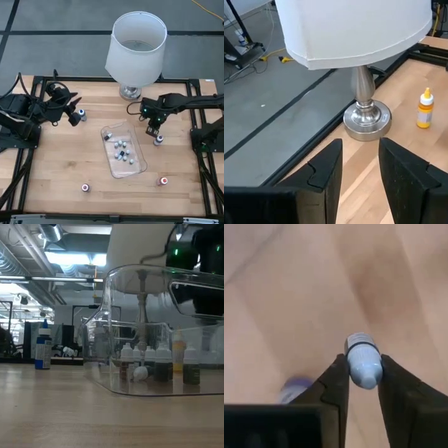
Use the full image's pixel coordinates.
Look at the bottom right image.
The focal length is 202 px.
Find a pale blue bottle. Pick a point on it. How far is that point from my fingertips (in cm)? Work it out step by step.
Where the fingertips would meet: at (362, 369), depth ≈ 10.9 cm
Pale blue bottle: at (362, 364), depth ≈ 9.0 cm
Ahead = object depth - fingertip depth = 9.0 - 10.9 = -1.9 cm
Right of the fingertips ≈ -0.2 cm
Down from the fingertips ≈ -0.6 cm
Total distance = sqrt(ahead^2 + right^2 + down^2) = sqrt((-1.9)^2 + (-0.2)^2 + (-0.6)^2) = 2.0 cm
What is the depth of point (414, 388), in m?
0.071
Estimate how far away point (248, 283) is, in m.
0.174
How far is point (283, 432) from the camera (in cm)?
3.5
